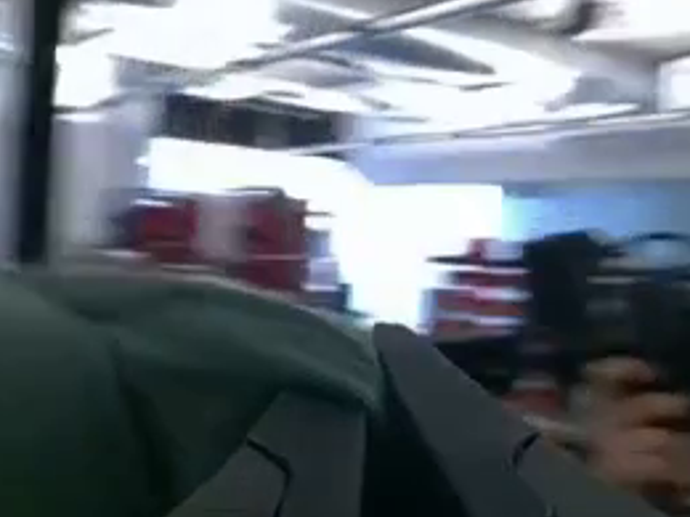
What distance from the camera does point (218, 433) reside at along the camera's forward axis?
0.336ft

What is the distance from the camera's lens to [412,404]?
8.4cm

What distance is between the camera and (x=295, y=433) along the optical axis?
7.5 centimetres

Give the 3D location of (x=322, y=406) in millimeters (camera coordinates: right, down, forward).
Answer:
(-2, 14, 81)

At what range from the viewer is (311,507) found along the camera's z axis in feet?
0.204

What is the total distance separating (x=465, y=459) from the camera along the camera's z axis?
0.072 m

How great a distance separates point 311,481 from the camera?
6.6 centimetres

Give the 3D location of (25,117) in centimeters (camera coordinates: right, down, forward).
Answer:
(-24.4, -10.7, 63.6)

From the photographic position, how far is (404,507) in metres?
0.087

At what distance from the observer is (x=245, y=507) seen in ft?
0.203

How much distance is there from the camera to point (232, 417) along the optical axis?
0.334ft
